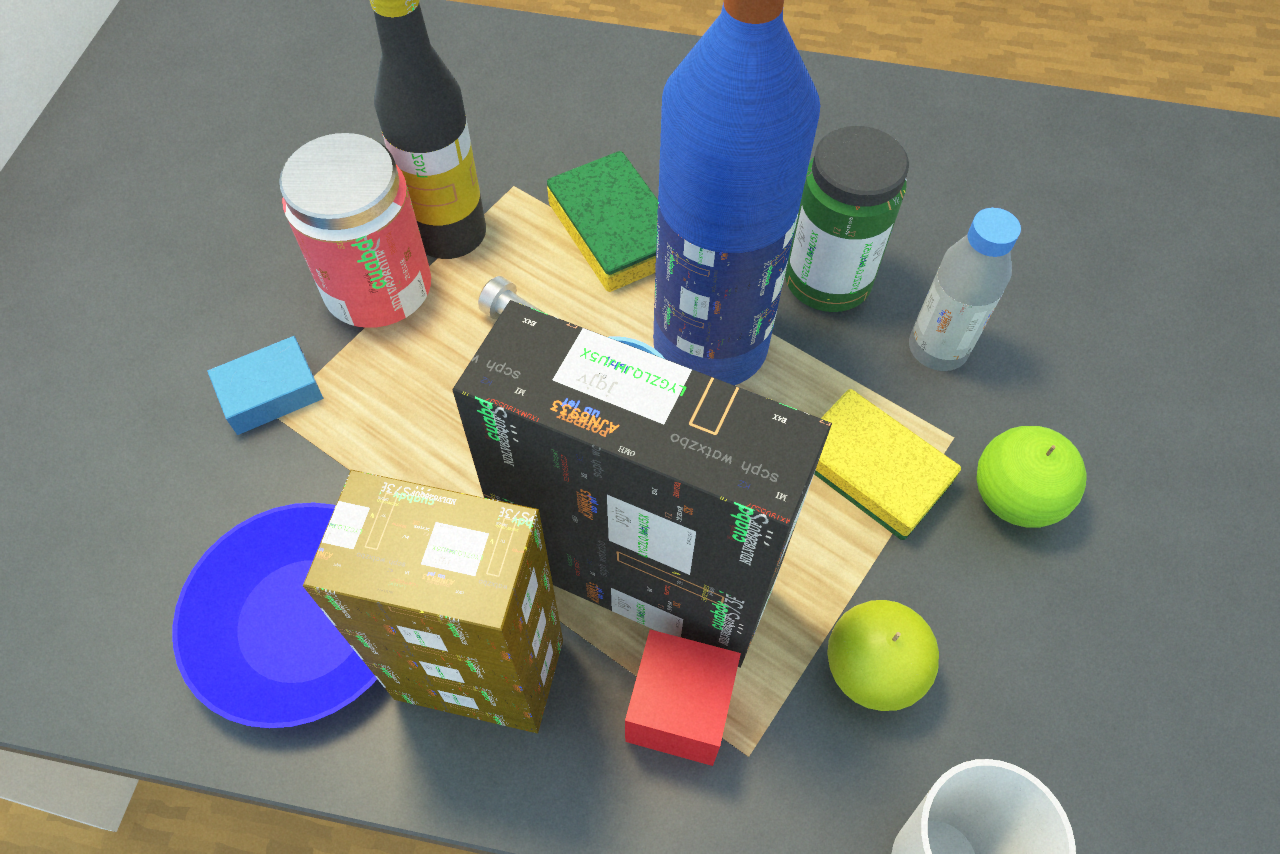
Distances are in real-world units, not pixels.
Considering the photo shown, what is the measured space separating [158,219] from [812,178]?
0.526m

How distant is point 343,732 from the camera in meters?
0.609

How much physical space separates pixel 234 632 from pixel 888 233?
515 mm

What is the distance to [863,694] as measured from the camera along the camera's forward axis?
1.915 feet

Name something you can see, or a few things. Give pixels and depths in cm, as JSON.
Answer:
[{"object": "block", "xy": [264, 385], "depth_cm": 70.2}]

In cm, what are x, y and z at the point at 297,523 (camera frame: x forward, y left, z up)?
(65.8, 22.7, -6.4)

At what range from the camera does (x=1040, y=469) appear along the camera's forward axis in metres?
0.634

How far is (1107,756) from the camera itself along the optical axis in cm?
60.6

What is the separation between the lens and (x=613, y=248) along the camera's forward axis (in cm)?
76.1

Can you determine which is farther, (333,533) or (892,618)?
(892,618)

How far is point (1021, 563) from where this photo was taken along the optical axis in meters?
0.668

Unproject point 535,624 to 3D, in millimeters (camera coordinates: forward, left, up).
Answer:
(520, 55, -103)

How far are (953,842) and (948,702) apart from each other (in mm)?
83

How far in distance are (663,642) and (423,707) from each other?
0.160m

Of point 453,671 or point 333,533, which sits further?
point 453,671

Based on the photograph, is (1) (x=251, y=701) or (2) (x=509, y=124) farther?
(2) (x=509, y=124)

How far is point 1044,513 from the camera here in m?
0.640

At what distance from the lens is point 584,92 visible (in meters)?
0.886
